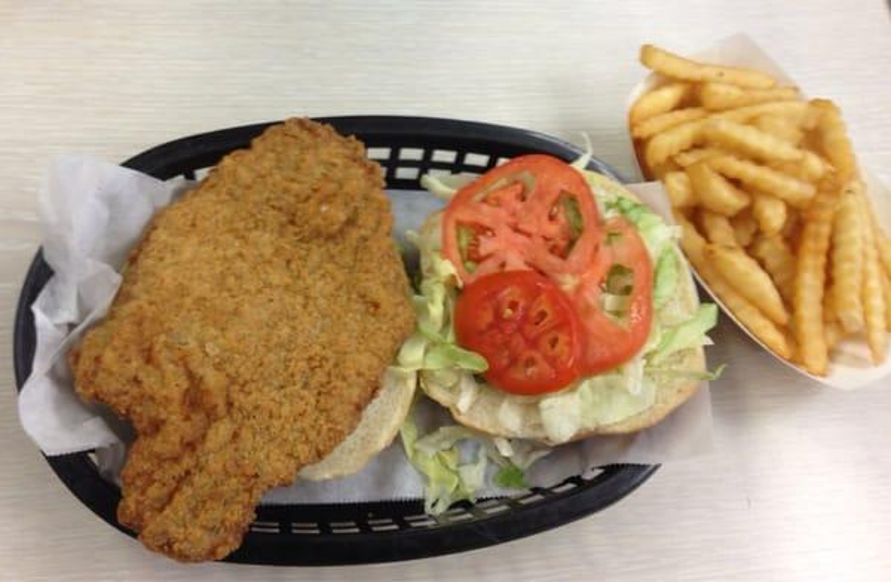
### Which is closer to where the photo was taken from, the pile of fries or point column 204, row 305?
point column 204, row 305

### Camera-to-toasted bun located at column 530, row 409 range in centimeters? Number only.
43.1

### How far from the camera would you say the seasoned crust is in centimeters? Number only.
38.6

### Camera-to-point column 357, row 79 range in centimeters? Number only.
53.1

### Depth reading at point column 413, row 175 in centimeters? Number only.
48.5

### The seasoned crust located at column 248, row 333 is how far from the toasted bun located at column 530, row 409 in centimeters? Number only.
11.6

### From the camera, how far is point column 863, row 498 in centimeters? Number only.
47.2

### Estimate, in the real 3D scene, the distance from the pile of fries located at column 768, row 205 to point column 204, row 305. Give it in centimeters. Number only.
23.3

